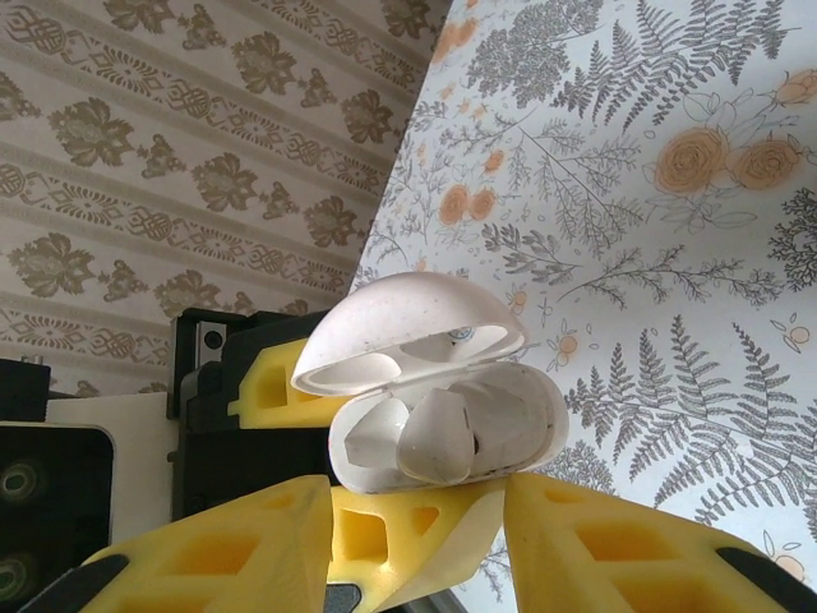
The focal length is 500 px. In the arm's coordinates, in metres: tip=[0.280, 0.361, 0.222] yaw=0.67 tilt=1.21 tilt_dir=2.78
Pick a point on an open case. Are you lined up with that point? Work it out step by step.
Open case: at (511, 422)
Spot straight below the gripper: (440, 497)
Error right in the image ≈ 0.019 m
Error up in the image ≈ 0.011 m
Image right, in the arm's axes = (cos(yaw), sin(yaw)) = (cos(0.67), sin(0.67)) = (0.784, 0.621)
Image up, in the arm's axes = (-sin(yaw), cos(yaw)) = (-0.621, 0.784)
Move = error right × image right + error up × image up = 0.019 × (0.784, 0.621) + 0.011 × (-0.621, 0.784) = (0.008, 0.020) m
Target = tip + move = (0.280, 0.361) + (0.008, 0.020) = (0.288, 0.381) m
Distance to move = √(0.008² + 0.020²) = 0.022 m
Lined up (within 0.02 m)? 0.022 ≥ 0.02, so no
